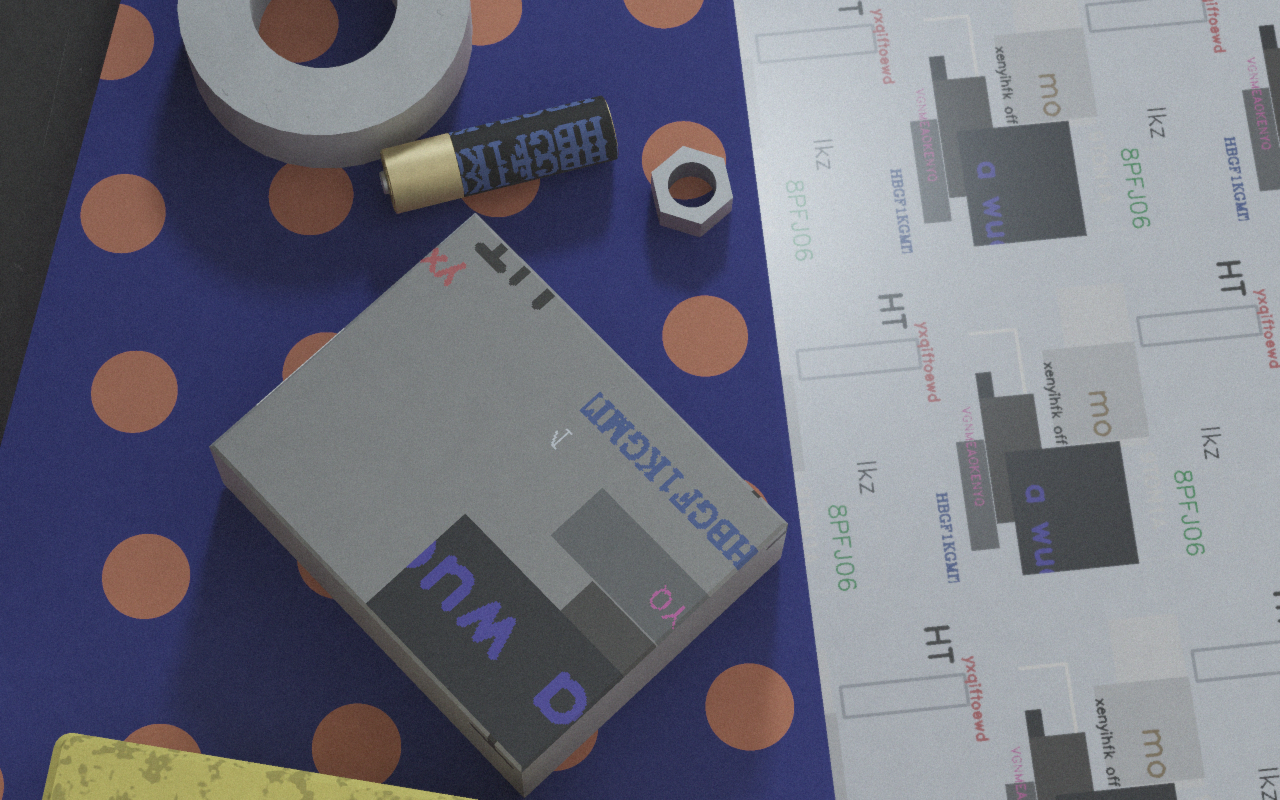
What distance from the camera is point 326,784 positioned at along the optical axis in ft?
2.094

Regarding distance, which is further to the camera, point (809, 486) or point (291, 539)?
point (809, 486)

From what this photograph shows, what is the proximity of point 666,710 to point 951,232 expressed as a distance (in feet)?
2.823

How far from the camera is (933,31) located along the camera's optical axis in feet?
5.045

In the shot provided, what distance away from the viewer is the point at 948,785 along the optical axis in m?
1.427

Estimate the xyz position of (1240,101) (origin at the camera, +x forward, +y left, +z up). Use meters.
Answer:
(1.529, -0.285, 0.142)

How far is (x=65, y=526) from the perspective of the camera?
680 millimetres

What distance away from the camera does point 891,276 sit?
150.0 cm

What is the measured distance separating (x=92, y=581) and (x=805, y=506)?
811 mm

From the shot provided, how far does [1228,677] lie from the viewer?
1444mm

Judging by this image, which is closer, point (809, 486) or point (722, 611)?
point (722, 611)

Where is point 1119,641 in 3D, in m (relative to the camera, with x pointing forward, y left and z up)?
(1.448, -0.215, -0.108)

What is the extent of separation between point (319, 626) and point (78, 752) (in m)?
0.061

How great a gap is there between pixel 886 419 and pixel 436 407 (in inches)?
32.81

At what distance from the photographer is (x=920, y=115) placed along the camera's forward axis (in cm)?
152.4

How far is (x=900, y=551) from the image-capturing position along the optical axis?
1.459 metres
